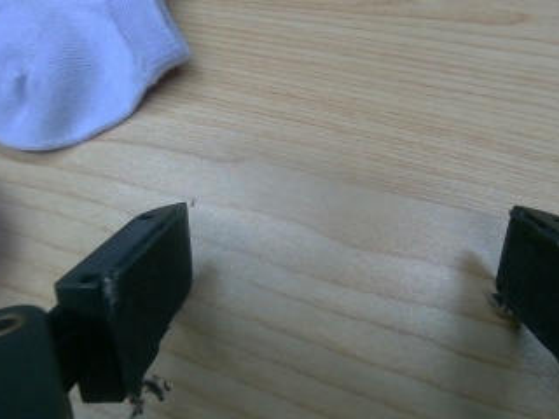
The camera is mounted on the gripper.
the spot at pixel (317, 173) distance from viewpoint: 11.6 centimetres
the spot at pixel (240, 180) z distance from camera: 11.7 centimetres
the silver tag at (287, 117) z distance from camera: not in view
